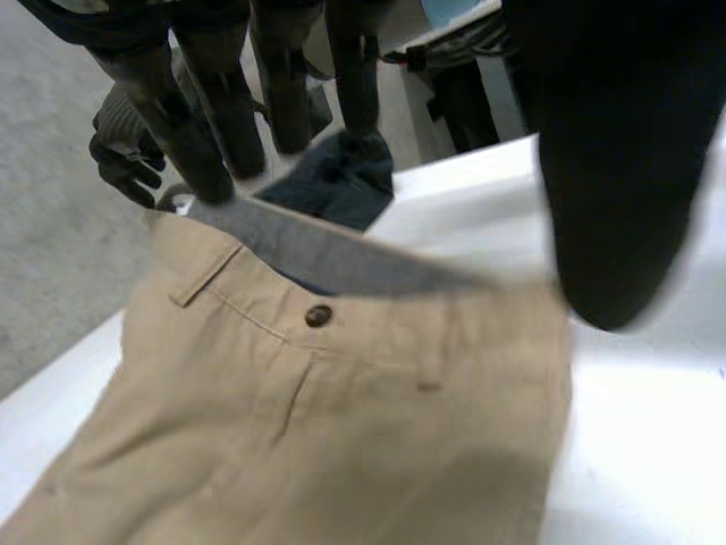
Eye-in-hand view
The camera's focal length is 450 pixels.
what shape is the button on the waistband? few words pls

Round, like a small disc.

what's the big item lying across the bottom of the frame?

It's a pair of trousers or shorts with a buttoned waistband.

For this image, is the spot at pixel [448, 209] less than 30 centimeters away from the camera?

No

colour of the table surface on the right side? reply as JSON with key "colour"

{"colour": "white"}

